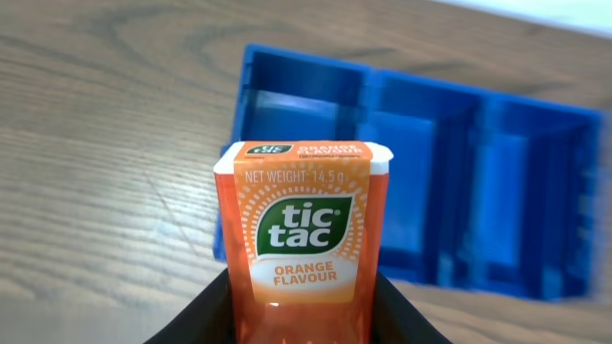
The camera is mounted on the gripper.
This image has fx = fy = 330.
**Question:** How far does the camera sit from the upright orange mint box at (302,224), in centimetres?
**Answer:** 7.0

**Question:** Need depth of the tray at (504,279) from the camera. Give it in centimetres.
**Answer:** 31.4

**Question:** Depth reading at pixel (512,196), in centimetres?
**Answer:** 33.9

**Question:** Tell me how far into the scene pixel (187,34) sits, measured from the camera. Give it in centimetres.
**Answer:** 31.3

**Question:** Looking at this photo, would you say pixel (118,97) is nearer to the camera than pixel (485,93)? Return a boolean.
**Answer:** false

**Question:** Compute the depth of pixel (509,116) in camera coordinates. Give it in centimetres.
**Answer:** 29.4

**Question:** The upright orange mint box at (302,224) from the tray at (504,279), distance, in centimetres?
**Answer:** 32.1

